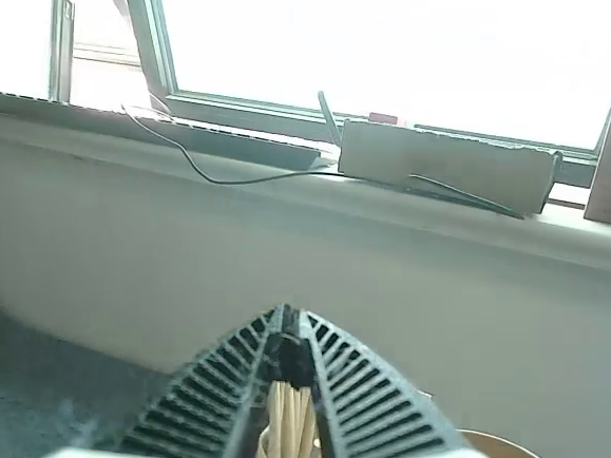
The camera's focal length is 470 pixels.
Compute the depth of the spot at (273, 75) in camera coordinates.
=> Depth: 31.7 inches.
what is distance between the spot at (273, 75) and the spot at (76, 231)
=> It's about 15.9 inches.
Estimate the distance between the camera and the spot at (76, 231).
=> It's roughly 23.7 inches from the lens.
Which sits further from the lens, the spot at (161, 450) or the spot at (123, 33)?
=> The more distant is the spot at (123, 33).
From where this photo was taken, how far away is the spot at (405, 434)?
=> I'd estimate 3.3 inches.
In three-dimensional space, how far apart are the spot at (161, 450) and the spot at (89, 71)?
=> Roughly 34.8 inches in a straight line.
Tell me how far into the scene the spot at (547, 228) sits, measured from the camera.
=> I'd say 14.9 inches.
